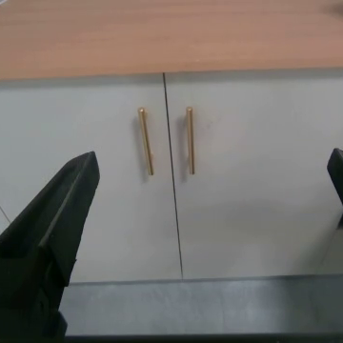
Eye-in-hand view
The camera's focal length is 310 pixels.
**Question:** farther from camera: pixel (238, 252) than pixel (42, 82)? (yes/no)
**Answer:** yes

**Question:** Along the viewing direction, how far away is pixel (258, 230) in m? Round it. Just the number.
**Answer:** 0.79

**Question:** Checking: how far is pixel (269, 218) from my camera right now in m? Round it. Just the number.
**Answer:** 0.75

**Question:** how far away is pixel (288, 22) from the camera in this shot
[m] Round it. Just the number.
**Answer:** 0.64

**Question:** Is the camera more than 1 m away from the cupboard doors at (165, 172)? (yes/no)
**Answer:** no

